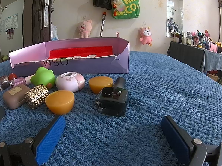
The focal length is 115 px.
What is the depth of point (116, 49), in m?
0.414
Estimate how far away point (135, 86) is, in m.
0.191
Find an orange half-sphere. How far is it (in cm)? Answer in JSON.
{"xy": [59, 101], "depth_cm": 12.1}
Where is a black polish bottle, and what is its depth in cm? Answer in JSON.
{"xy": [113, 100], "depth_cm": 12.1}
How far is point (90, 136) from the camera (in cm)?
9.7
